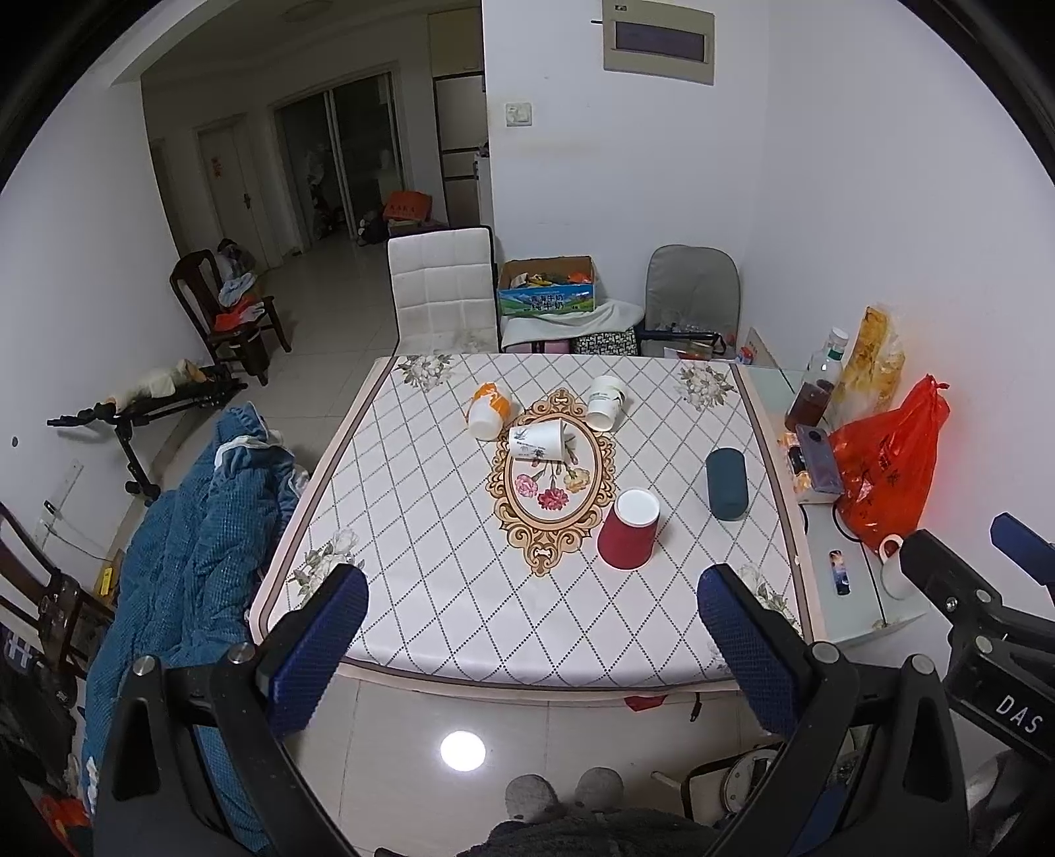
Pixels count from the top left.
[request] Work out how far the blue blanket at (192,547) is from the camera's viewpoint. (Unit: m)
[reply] 0.899
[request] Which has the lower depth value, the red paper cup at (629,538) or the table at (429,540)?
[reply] red paper cup
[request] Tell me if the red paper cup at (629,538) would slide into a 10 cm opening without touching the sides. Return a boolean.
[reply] true
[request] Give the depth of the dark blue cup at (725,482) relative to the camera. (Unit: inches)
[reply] 23.4
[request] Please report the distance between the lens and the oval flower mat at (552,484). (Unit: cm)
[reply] 67.8
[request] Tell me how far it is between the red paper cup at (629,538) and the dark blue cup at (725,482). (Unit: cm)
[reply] 21.1
